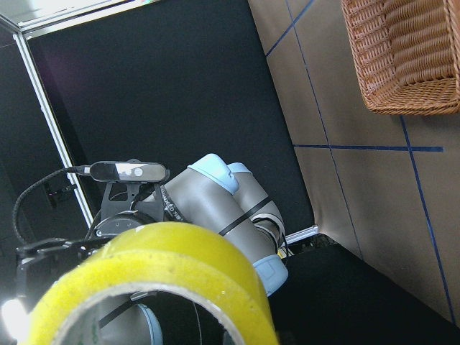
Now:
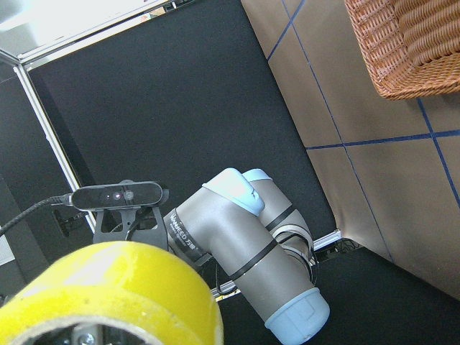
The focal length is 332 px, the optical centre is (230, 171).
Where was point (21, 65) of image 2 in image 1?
[21, 33]
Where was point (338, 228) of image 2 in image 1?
[315, 224]
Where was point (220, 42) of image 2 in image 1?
[221, 32]
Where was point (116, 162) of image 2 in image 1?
[108, 139]
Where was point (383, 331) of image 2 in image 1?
[346, 320]
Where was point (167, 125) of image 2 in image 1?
[161, 109]
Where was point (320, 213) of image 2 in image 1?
[300, 208]
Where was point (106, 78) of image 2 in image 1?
[105, 56]
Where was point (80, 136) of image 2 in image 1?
[74, 110]
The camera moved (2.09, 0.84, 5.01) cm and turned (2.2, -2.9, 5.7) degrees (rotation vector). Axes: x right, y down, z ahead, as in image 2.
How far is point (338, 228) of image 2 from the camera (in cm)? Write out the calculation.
Same point in image 1: (315, 224)
Lens distortion: small
Without the rotation = (315, 224) rotated by (-2.2, 2.9, -5.7) degrees = (339, 228)
Disparity in x = 339 - 338 = 1 px, too small to triangulate
Depth ≈ 145.9 cm
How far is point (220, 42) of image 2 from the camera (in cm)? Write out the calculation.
Same point in image 1: (221, 32)
Lens distortion: small
Without the rotation = (221, 32) rotated by (-2.2, 2.9, -5.7) degrees = (225, 48)
Disparity in y = 48 - 42 = 6 px, too small to triangulate
Depth ≈ 138.0 cm
